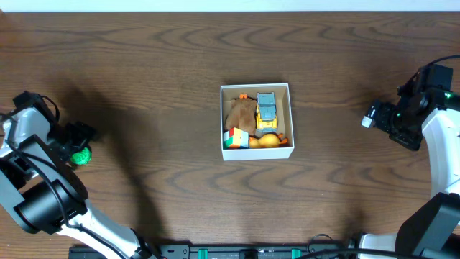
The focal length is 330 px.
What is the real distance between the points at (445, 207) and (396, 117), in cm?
32.1
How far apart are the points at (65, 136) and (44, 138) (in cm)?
18.0
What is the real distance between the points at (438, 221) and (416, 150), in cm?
36.8
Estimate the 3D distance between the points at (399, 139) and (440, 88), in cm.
15.3
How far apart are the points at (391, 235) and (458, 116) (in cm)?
22.9
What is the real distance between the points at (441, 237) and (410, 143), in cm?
34.2
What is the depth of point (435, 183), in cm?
48.0
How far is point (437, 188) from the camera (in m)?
0.467
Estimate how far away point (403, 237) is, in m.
0.482
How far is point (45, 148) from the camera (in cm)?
48.7
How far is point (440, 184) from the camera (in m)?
0.463
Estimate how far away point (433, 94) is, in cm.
55.6
